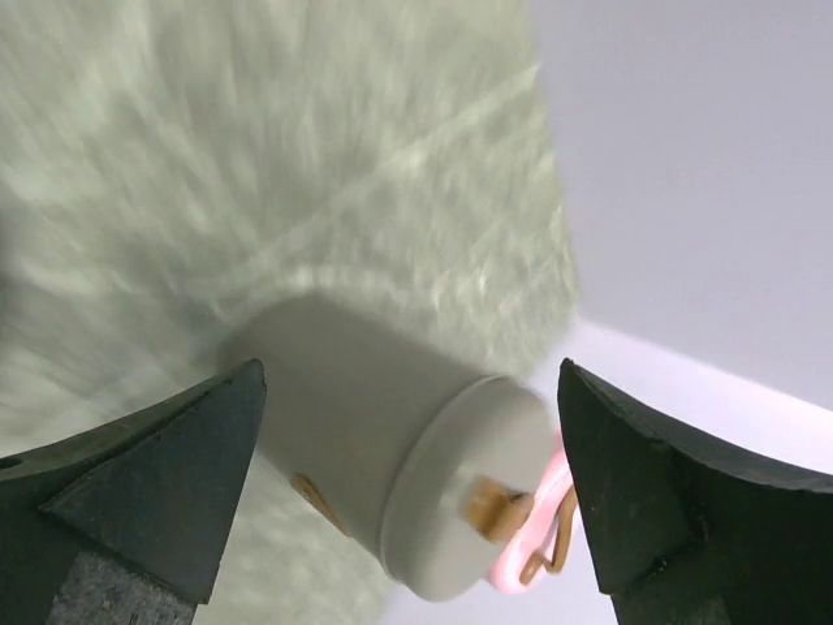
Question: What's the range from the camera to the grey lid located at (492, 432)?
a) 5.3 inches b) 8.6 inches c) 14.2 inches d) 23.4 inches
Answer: b) 8.6 inches

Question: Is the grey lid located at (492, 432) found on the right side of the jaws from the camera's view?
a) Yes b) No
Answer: a) Yes

